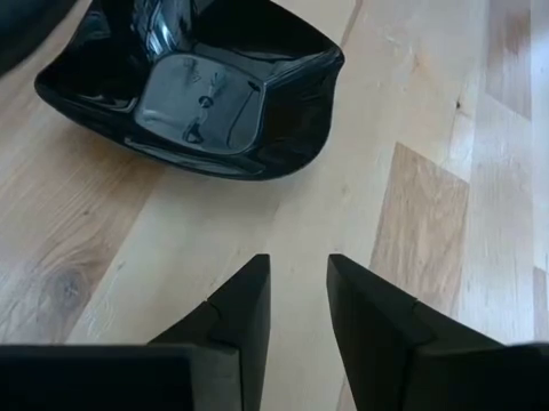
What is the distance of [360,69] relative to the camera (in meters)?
0.195

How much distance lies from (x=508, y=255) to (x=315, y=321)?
115mm

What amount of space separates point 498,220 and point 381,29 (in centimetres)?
12.4

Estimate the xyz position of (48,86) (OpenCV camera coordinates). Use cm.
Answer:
(-6.8, -3.6, 11.0)

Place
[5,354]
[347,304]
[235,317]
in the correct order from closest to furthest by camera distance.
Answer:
[5,354], [235,317], [347,304]

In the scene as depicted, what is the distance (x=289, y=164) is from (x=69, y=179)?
0.075m

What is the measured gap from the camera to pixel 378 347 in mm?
70

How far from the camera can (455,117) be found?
0.210 metres

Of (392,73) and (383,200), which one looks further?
(392,73)

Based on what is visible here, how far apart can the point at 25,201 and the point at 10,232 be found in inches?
0.41

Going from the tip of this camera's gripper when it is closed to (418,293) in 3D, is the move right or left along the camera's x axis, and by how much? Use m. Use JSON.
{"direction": "right", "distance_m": 0.052}

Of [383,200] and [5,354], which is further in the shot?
[383,200]

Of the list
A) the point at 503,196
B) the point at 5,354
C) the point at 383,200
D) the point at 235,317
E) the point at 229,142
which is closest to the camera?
the point at 5,354

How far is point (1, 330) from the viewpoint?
0.100 metres

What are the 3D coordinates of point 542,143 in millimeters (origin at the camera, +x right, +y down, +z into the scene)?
(169, -39, 234)

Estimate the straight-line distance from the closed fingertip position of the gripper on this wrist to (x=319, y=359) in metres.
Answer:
0.040

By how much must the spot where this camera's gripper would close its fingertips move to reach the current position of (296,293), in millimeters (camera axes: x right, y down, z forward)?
(0, 12, 26)

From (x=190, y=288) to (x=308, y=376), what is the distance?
50mm

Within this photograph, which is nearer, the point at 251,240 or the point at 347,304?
the point at 347,304

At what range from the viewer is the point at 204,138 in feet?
0.434

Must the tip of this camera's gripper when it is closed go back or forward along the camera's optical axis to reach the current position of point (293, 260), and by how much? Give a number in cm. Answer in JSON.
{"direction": "forward", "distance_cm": 3.1}

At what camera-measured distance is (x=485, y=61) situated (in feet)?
0.804

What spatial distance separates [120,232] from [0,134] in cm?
5.0

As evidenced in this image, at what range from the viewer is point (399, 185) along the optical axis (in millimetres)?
175

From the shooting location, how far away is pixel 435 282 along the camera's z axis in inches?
6.37

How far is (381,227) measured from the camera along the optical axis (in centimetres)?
16.1

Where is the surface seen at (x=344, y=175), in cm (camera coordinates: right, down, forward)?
(3.1, -1.3, 16.5)
